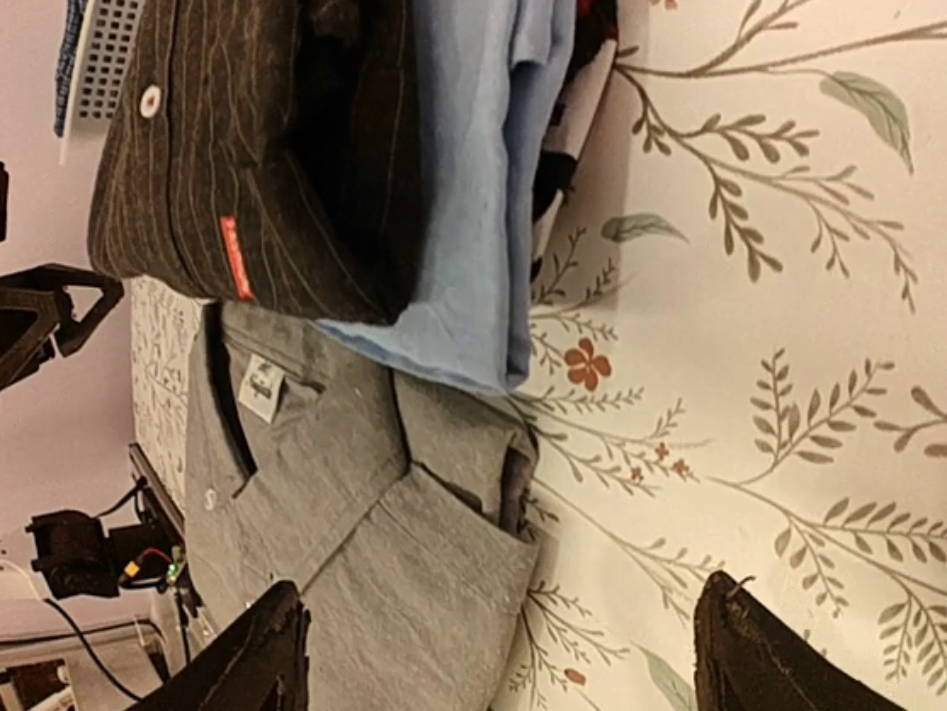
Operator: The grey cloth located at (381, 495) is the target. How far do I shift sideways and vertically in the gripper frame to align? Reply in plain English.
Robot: You'd move 39 mm to the left and 48 mm down.
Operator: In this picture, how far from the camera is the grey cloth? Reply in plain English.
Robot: 188 mm from the camera.
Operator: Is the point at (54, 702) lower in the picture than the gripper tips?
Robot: Yes.
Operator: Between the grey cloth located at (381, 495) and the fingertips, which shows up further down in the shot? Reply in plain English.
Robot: The fingertips are further down in the shot.
